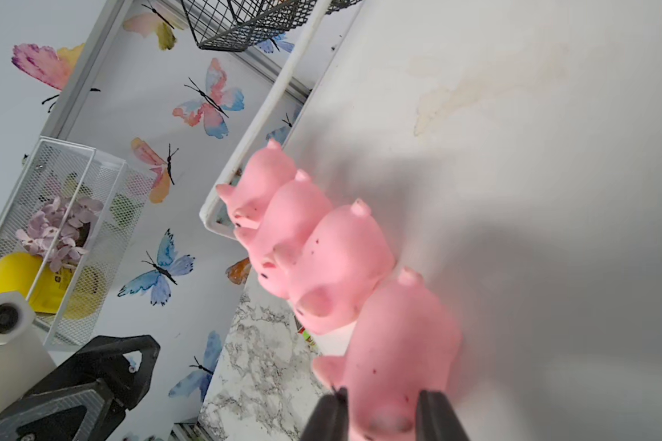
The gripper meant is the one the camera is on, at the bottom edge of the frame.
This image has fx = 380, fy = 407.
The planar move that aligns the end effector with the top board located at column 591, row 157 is 6.2 centimeters to the right and 4.9 centimeters up.
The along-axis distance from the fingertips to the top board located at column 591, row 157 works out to 4.1 centimeters.
